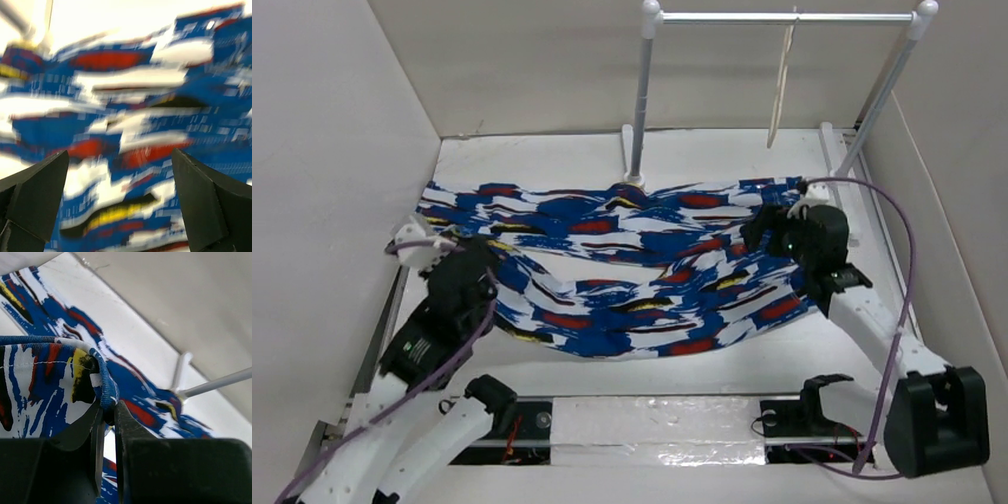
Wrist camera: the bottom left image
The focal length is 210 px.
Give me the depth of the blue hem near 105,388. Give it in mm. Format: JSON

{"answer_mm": 134}

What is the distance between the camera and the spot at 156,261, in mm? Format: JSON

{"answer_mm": 552}

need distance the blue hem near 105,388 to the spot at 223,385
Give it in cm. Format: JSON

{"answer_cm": 45.7}

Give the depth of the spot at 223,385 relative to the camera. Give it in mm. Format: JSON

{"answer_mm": 514}

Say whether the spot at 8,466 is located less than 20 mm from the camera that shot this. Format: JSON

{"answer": false}

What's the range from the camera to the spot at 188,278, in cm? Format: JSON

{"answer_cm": 55.8}

